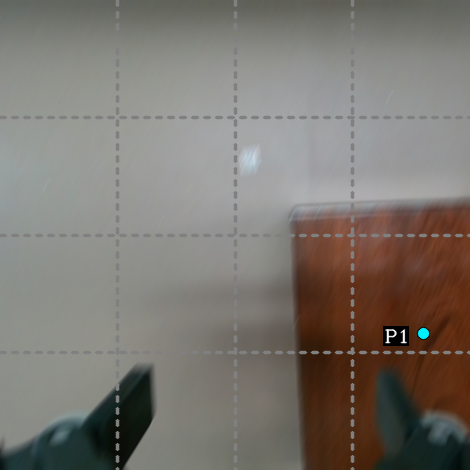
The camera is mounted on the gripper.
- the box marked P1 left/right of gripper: Right
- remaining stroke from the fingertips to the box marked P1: 218 mm
